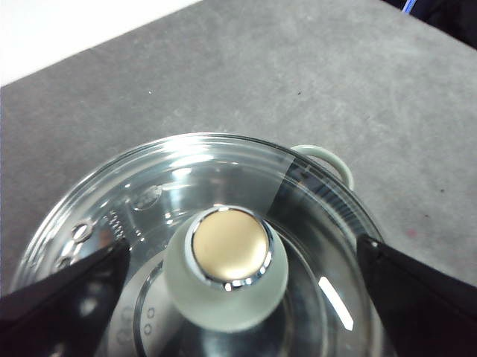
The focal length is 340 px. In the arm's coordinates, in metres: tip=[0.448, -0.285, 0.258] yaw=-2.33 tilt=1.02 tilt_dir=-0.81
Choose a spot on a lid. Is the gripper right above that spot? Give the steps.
Lid: at (215, 245)
Going straight down, the gripper lands at: (237, 285)
Offset right in the picture ≈ -0.012 m
Offset up in the picture ≈ 0.019 m
Picture right, in the arm's axes = (cos(yaw), sin(yaw)) = (cos(-2.33), sin(-2.33)) = (-0.688, -0.725)
Picture up, in the arm's axes = (-sin(yaw), cos(yaw)) = (0.725, -0.688)
Move = offset right · picture right + offset up · picture up = -0.012 · (-0.688, -0.725) + 0.019 · (0.725, -0.688) = (0.022, -0.004) m
New position = tip + move = (0.448, -0.285) + (0.022, -0.004) = (0.470, -0.289) m
Distance to move = √(0.022² + (-0.004)²) = 0.022 m
Lined up (within 0.02 m)? 0.022 ≥ 0.02, so no
